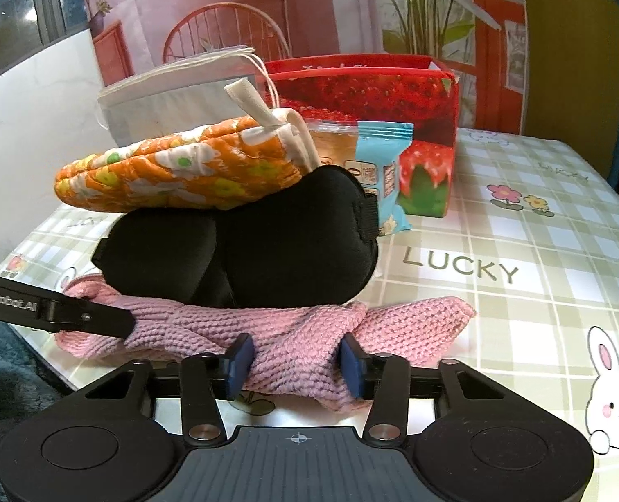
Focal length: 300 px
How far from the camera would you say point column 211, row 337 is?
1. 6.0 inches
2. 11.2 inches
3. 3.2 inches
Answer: 1. 6.0 inches
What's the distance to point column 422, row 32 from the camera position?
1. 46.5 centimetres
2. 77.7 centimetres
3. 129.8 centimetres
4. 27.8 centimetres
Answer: 1. 46.5 centimetres
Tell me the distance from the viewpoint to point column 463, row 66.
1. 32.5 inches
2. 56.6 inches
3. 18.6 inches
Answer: 3. 18.6 inches
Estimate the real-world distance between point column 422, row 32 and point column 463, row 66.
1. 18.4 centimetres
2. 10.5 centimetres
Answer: 2. 10.5 centimetres
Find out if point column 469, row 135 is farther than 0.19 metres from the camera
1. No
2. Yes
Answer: 2. Yes
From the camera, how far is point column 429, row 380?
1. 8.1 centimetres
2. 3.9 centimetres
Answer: 1. 8.1 centimetres
